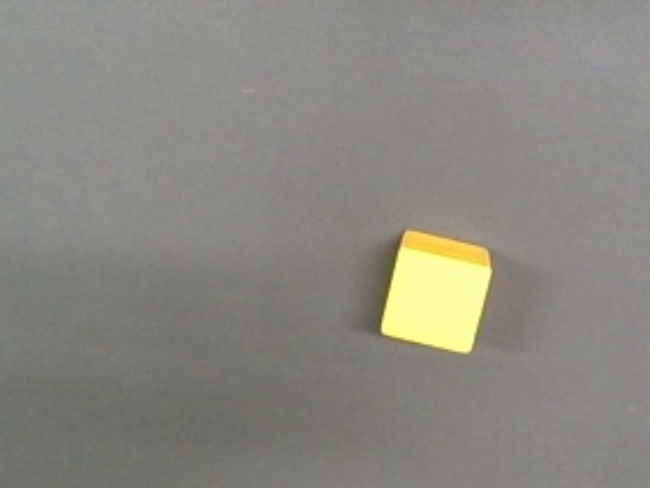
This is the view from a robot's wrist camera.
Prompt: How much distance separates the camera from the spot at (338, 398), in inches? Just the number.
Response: 21.6

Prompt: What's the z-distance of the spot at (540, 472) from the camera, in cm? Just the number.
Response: 54.2

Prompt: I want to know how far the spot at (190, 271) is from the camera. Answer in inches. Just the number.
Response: 21.4

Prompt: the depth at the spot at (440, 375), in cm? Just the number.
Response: 53.7

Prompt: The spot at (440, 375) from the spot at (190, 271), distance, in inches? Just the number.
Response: 6.4

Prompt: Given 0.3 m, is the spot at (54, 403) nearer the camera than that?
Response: nope

